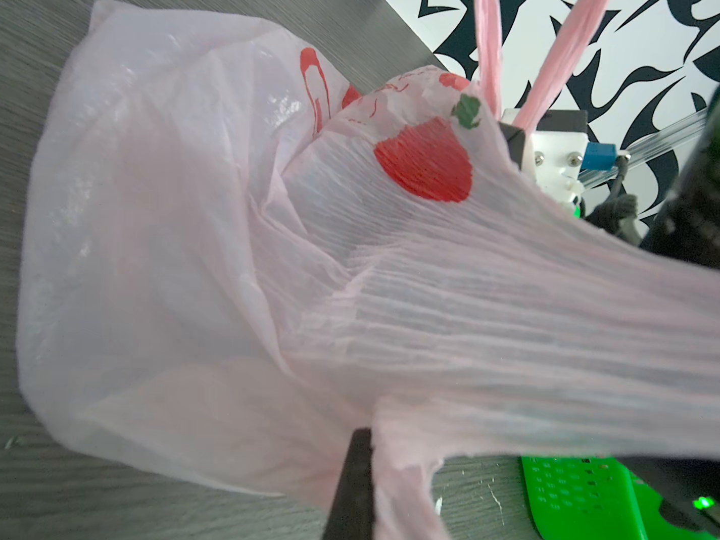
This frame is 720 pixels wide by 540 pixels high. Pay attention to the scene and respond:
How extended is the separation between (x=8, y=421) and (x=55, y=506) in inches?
1.31

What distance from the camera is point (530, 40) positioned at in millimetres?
609

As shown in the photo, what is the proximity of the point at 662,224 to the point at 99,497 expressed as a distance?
0.661ft

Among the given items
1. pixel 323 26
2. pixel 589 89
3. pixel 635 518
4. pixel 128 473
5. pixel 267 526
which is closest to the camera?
pixel 128 473

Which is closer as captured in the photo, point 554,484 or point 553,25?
point 554,484

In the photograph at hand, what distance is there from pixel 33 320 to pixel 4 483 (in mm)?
53

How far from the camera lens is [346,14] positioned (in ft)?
1.334

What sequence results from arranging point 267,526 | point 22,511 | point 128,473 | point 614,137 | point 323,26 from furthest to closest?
1. point 614,137
2. point 323,26
3. point 267,526
4. point 128,473
5. point 22,511

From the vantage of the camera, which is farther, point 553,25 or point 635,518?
point 553,25

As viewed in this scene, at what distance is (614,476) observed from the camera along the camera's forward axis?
25.4 centimetres

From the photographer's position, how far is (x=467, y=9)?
55.7 cm

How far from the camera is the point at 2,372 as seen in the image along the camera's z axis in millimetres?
129

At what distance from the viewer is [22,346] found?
134 millimetres

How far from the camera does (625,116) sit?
0.751 meters

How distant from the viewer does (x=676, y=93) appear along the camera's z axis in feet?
2.290

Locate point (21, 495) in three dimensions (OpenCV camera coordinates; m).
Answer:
(-0.118, 0.074, 0.124)

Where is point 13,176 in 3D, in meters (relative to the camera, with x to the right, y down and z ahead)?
(-0.149, -0.038, 0.148)

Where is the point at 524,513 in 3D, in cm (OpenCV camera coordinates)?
(15.0, 20.7, 31.1)

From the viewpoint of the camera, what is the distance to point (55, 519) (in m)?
0.127

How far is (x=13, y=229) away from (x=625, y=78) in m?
0.938

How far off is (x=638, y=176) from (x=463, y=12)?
60.9 centimetres

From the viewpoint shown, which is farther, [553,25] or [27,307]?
[553,25]
